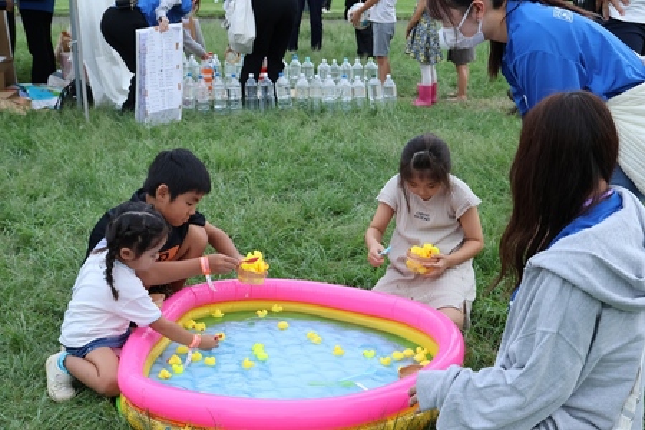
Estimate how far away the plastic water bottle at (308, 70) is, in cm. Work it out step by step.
Opposite edges: (308, 56), (308, 80)
True size ≈ 21.6 cm
Size in the image = 80 - 56 = 24 px
Focal length ≈ 830 px
Distance = focal length · true size / size in the image = 830 · 21.6 / 24 = 747.0 cm
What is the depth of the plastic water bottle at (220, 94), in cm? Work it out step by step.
Opposite edges: (218, 72), (218, 111)
True size ≈ 32.9 cm
Size in the image = 111 - 72 = 39 px
Distance = focal length · true size / size in the image = 830 · 32.9 / 39 = 700.2 cm
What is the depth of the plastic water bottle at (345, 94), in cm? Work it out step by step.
Opposite edges: (343, 73), (346, 110)
True size ≈ 31.3 cm
Size in the image = √((346 - 343)² + (110 - 73)²) = 37 px
Distance = focal length · true size / size in the image = 830 · 31.3 / 37 = 702.1 cm
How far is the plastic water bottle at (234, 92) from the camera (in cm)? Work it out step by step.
Opposite edges: (232, 73), (235, 109)
True size ≈ 30.5 cm
Size in the image = √((235 - 232)² + (109 - 73)²) = 36 px
Distance = focal length · true size / size in the image = 830 · 30.5 / 36 = 703.2 cm
